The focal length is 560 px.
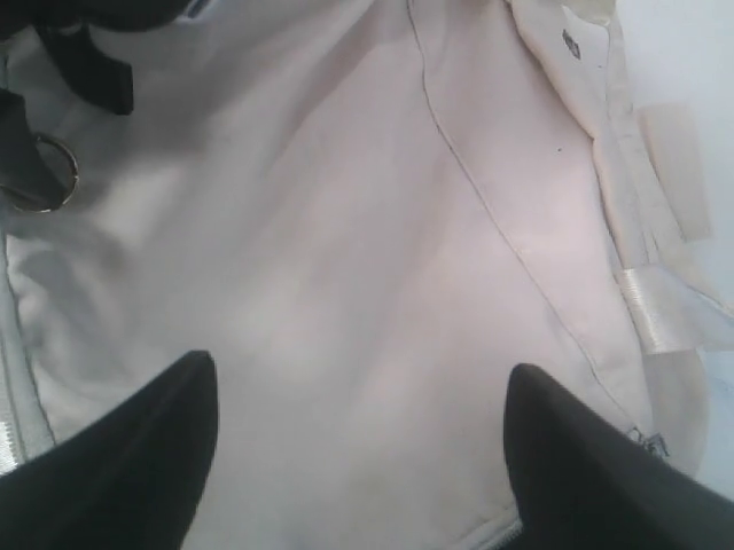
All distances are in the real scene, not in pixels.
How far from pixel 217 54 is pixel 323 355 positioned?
0.147 meters

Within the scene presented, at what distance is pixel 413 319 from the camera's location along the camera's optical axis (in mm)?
270

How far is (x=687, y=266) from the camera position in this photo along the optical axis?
1.271 feet

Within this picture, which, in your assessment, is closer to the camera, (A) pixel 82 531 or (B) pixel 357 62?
(A) pixel 82 531

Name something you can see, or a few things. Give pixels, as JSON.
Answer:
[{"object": "ring", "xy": [45, 174]}]

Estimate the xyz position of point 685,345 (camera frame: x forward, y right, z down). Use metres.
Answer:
(0.242, 0.136, 0.040)

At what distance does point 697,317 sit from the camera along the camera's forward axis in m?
0.241

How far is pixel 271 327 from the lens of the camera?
24.5 centimetres

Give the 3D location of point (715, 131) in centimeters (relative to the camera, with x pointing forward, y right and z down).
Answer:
(45.5, 27.8, -9.6)

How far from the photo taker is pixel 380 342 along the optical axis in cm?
26.0

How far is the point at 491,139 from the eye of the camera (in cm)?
30.3

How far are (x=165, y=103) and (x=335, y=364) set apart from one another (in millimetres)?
140

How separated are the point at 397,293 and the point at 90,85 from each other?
0.163 meters

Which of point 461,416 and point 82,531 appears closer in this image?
point 82,531

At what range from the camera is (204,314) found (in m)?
0.239

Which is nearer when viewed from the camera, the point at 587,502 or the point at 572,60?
the point at 587,502

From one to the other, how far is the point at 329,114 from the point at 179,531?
21.8 centimetres

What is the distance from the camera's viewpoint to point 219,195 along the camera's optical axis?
25.3cm
